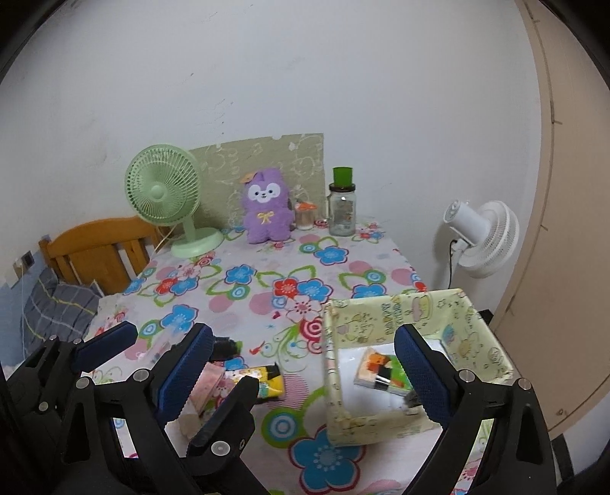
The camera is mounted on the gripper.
Compute the norm of the vector from the yellow box at (484, 335) to the packet at (381, 369). Use a full sentence.
Answer:
The real-world distance between the yellow box at (484, 335) and the packet at (381, 369) is approximately 13.3cm.
What distance is the yellow box at (484, 335) from the camera at? Use a full sentence.
Answer:
The yellow box at (484, 335) has a depth from the camera of 20.4cm.
Please report the distance between the lens and the spot at (241, 415). Use a full sentence.
Answer:
From where the picture was taken, the spot at (241, 415) is about 8.3cm away.
Estimate depth: the packet at (381, 369). Use a full sentence.
Answer:
The z-distance from the camera to the packet at (381, 369) is 25.1cm.
Depth to the spot at (496, 226), please. Tell me briefly.
Answer:
The spot at (496, 226) is at a depth of 55.3cm.
Who's closer to the camera, the spot at (235, 184) or the spot at (275, 71)? Use a full sentence.
Answer:
Of the spot at (235, 184) and the spot at (275, 71), the lower depth value goes to the spot at (275, 71).
